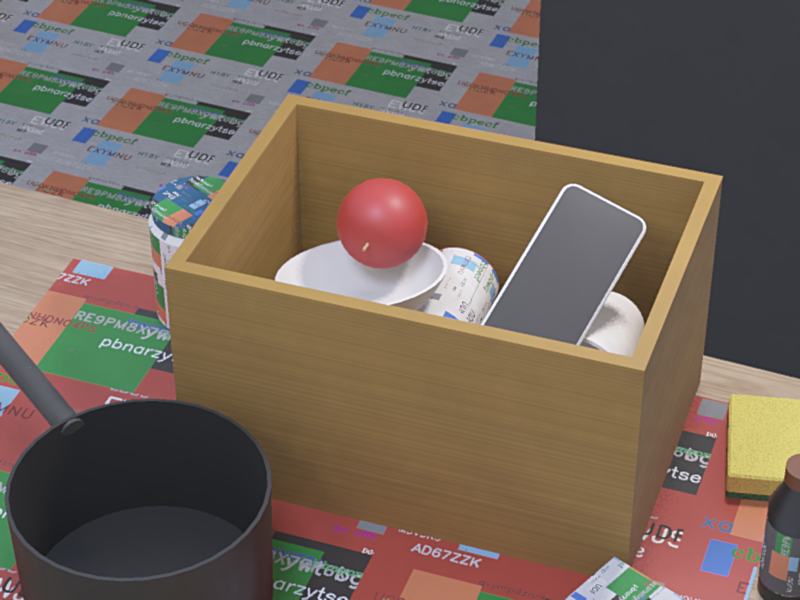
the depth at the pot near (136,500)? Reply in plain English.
About 1.74 m.
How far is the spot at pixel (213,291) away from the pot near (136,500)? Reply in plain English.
They're about 0.21 m apart.
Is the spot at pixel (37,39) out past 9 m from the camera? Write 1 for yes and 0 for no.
0
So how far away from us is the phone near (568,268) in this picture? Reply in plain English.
The camera is 1.70 m from the phone near (568,268).
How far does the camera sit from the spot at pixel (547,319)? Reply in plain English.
Its depth is about 1.68 m.
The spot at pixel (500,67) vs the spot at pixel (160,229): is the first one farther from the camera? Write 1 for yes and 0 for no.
1
